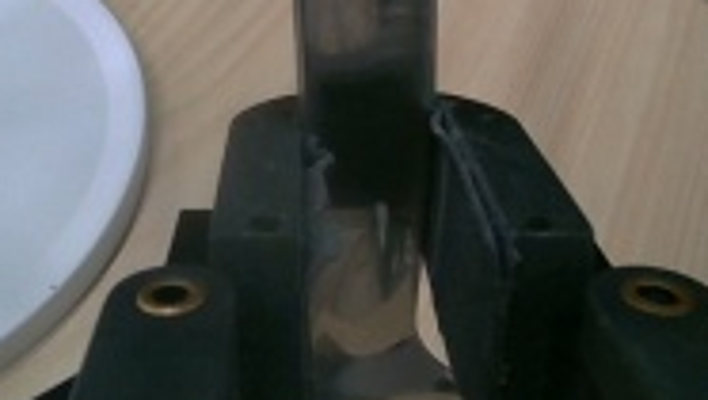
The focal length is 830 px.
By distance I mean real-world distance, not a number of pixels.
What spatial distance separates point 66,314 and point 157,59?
0.11m

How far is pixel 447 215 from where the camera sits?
0.302 ft

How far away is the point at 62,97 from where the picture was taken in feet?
0.91

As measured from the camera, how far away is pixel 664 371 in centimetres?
6.5

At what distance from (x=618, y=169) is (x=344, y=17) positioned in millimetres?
229

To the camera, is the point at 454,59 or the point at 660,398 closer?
the point at 660,398

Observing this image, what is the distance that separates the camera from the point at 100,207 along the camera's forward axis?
25.2cm

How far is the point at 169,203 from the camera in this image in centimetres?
26.9

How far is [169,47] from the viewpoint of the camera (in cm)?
31.1

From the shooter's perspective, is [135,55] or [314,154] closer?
[314,154]

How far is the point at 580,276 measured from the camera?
7.6 centimetres

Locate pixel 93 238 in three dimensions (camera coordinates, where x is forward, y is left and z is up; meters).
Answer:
(0.245, 0.079, -0.011)

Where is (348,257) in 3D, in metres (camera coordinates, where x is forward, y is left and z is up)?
(0.097, 0.001, -0.006)

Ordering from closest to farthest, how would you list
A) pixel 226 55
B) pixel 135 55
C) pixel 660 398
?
pixel 660 398, pixel 135 55, pixel 226 55

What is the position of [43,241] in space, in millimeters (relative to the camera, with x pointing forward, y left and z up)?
(243, 93, -12)

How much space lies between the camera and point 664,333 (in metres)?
0.07

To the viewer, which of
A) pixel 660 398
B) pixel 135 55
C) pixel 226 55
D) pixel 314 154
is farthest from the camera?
pixel 226 55

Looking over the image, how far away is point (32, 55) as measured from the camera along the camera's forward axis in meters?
0.29

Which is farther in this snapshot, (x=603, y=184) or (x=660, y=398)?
(x=603, y=184)

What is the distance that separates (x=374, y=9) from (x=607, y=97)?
0.816 feet

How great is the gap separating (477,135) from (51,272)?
17.8cm

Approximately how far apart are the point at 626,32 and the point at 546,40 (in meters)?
0.04
